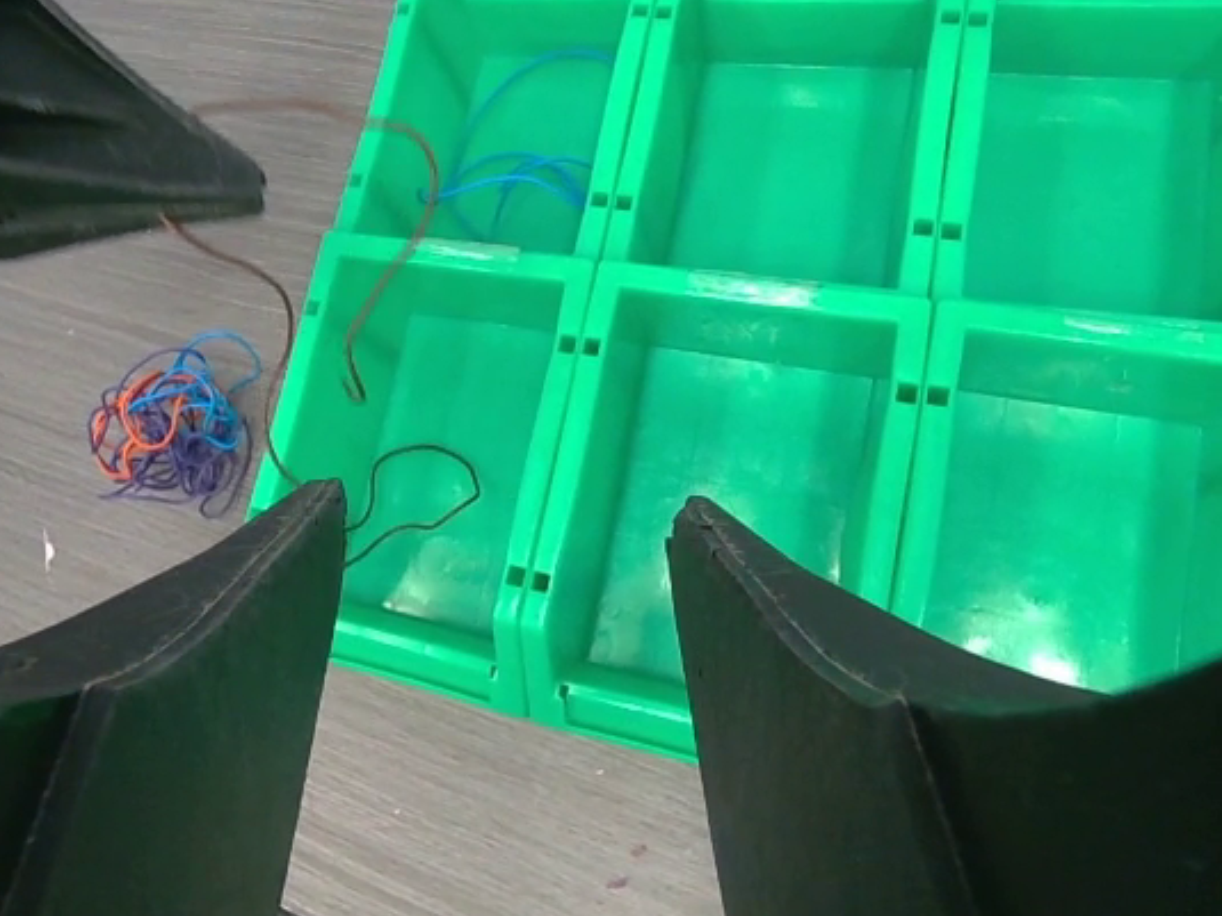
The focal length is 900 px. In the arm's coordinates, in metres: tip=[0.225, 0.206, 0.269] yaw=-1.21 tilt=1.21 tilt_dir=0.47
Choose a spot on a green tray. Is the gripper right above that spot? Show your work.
Green tray: at (910, 366)
Where the gripper would land: (684, 628)
Offset right in the picture ≈ 0.091 m
Offset up in the picture ≈ 0.079 m
Picture right, in the arm's axes = (cos(yaw), sin(yaw)) = (cos(-1.21), sin(-1.21)) = (0.353, -0.936)
Picture up, in the arm's axes = (-sin(yaw), cos(yaw)) = (0.936, 0.353)
Move = offset right × picture right + offset up × picture up = 0.091 × (0.353, -0.936) + 0.079 × (0.936, 0.353) = (0.106, -0.057) m
New position = tip + move = (0.225, 0.206) + (0.106, -0.057) = (0.331, 0.149) m
Distance to move = √(0.106² + (-0.057)²) = 0.120 m
Lined up (within 0.02 m)? 0.120 ≥ 0.02, so no
